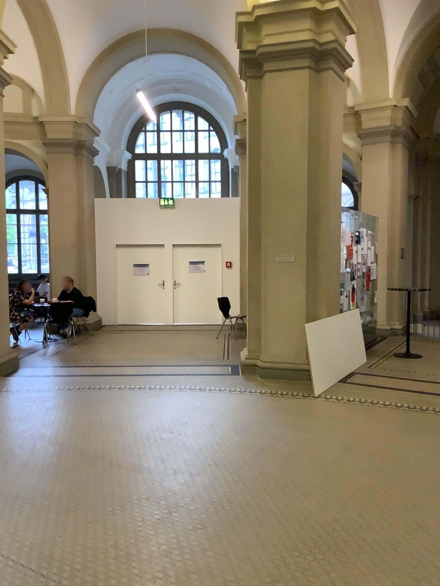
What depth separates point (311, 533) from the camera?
2.75 meters

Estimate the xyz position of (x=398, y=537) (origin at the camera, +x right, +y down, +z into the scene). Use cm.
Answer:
(98, 137, 270)

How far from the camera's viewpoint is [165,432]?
4352 millimetres

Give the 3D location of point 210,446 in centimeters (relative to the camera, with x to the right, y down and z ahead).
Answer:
(-8, 128, 403)

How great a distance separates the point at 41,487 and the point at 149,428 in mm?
1296

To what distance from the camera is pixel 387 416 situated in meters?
4.76

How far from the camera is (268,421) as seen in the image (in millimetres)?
4645

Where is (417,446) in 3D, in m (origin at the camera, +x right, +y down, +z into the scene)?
(1.62, 1.28, 4.03)

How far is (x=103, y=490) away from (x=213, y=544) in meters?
0.98

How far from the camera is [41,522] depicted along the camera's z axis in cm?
287

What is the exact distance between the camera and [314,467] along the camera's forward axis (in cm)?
363

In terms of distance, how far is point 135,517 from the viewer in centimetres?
293

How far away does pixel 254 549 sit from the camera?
2600 millimetres

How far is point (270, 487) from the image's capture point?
3.30 metres
